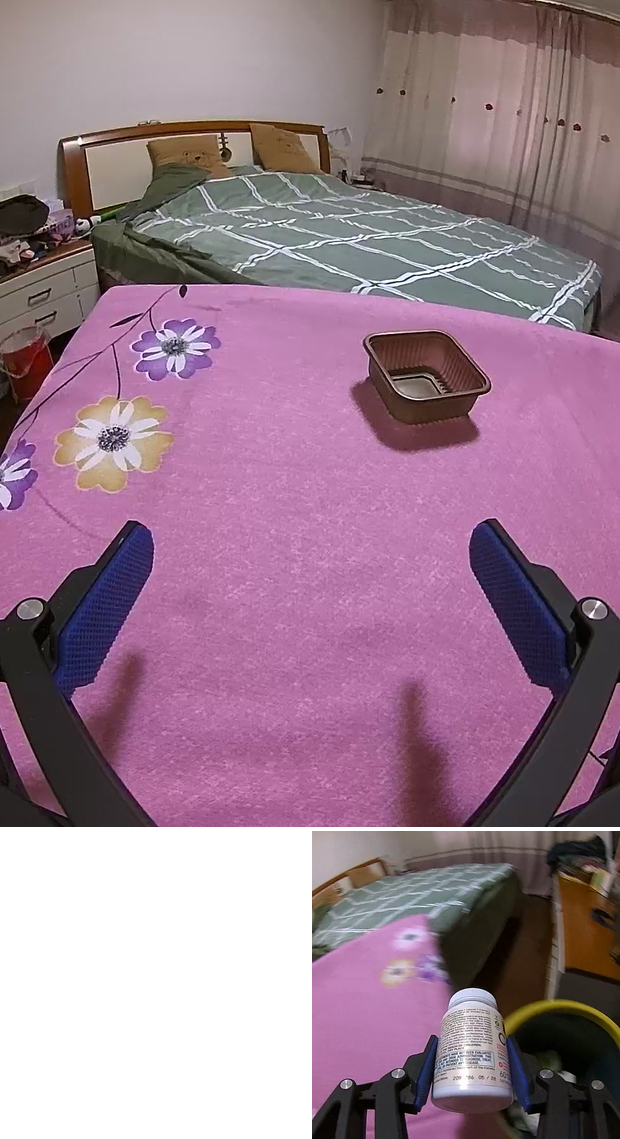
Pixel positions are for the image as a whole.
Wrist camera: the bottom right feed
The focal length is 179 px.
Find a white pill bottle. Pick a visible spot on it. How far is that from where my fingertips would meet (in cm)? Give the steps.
Where the fingertips would meet: pixel (473, 1045), depth: about 12.9 cm
White pill bottle: pixel (470, 1052), depth: about 9.1 cm
Ahead = object depth - fingertip depth = 9.1 - 12.9 = -3.8 cm
Right of the fingertips: about -0.2 cm
Down from the fingertips: about -0.6 cm
Distance = sqrt(ahead^2 + right^2 + down^2) = sqrt((-3.8)^2 + (-0.2)^2 + (-0.6)^2) = 3.9 cm
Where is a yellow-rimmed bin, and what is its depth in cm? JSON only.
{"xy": [617, 1038], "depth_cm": 20.0}
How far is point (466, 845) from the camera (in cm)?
203.3
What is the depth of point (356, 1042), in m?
0.19
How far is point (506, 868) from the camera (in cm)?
139.7
